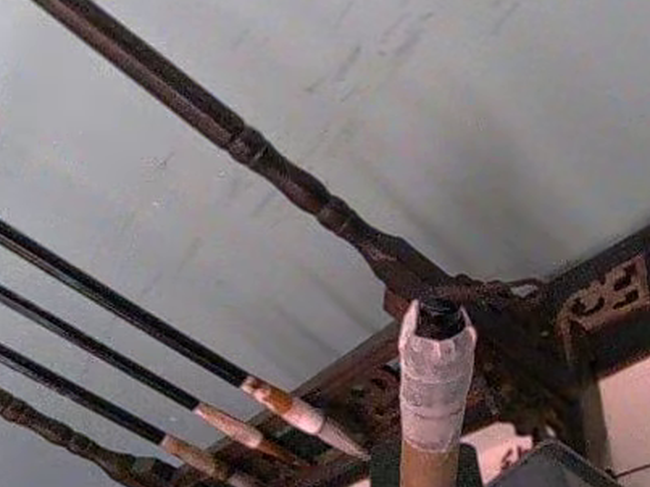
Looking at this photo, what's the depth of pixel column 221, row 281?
It's roughly 462 mm from the lens.
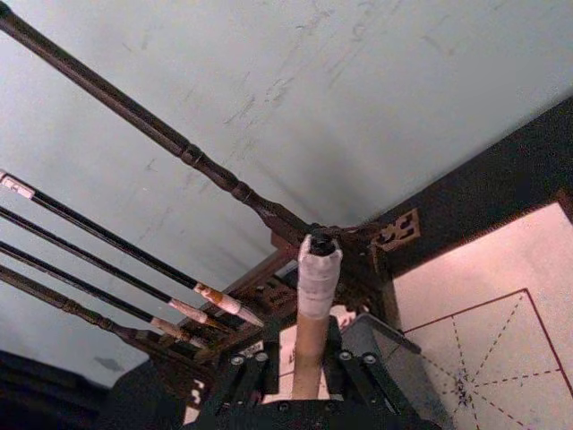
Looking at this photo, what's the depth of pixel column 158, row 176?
It's roughly 391 mm from the lens.
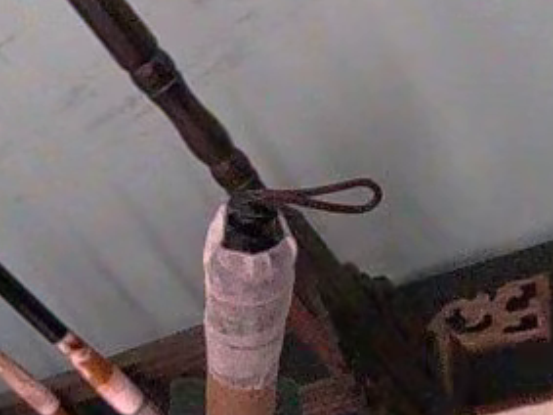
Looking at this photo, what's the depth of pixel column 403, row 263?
It's roughly 417 mm from the lens.
